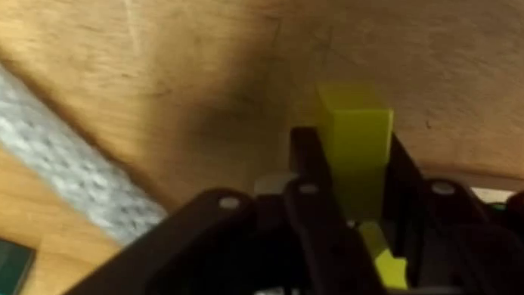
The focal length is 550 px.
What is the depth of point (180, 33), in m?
0.171
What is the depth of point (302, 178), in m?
0.134
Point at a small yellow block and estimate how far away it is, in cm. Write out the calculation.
Pixel: (359, 150)
Edges: (324, 151), (389, 156)
Apparent size = √((389 − 324)² + (156 − 151)²) = 65 px
True size ≈ 1.7 cm
Distance = focal length × true size ÷ apparent size = 550 × 1.7 ÷ 65 = 14.4 cm
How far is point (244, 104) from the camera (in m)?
0.180
